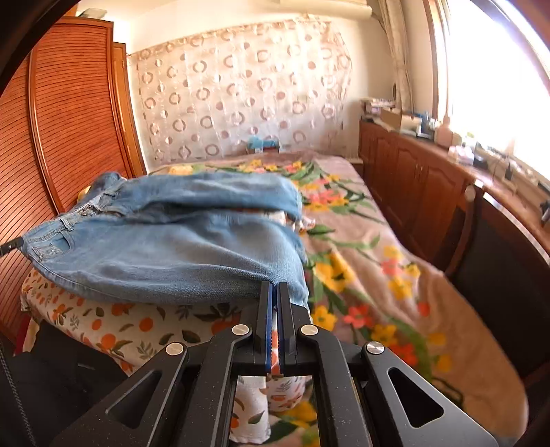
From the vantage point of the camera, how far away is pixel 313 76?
157.9cm

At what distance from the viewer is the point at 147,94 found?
1.598 metres

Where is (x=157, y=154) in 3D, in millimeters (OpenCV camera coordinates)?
(-1334, -906, 2039)

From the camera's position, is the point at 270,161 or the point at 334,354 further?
the point at 270,161

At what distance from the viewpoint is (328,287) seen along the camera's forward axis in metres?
0.534

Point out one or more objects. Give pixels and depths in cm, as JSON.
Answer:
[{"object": "bed", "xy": [377, 240], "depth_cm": 66.4}, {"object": "sideboard", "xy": [429, 179], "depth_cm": 97.7}]

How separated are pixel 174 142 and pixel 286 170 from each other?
1492 mm

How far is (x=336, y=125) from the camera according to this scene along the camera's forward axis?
1861 mm

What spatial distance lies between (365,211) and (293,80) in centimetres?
158.9

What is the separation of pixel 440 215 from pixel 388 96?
1535 millimetres

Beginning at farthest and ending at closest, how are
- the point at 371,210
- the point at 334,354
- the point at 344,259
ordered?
the point at 371,210
the point at 344,259
the point at 334,354

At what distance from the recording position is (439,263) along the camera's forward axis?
968mm

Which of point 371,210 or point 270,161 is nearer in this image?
point 371,210

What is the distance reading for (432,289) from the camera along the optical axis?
1.428 ft

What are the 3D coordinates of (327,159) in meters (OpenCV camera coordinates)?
(0.369, -0.524, 1.390)

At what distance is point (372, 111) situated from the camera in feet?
5.191

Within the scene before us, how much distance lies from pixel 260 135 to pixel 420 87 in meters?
1.632

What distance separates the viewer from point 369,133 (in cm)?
168.2
